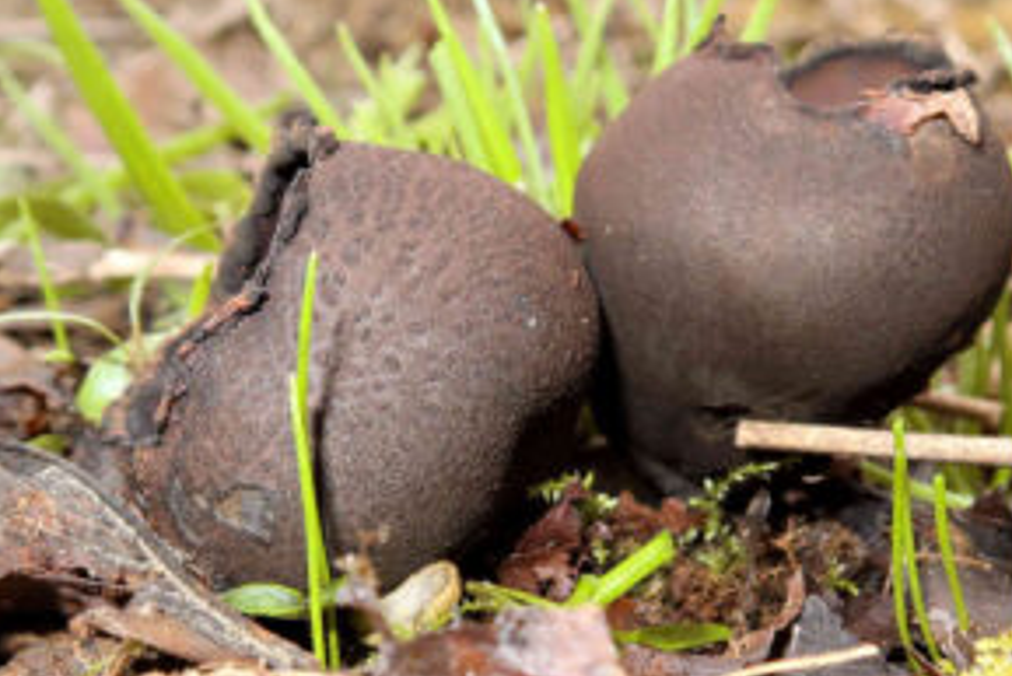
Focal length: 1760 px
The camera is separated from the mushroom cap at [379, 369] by 167 mm.
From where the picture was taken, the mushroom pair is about 173 mm away.
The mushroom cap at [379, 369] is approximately 49 mm in width.
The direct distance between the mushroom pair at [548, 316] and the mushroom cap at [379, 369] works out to 18 mm.
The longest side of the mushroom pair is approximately 95 mm.
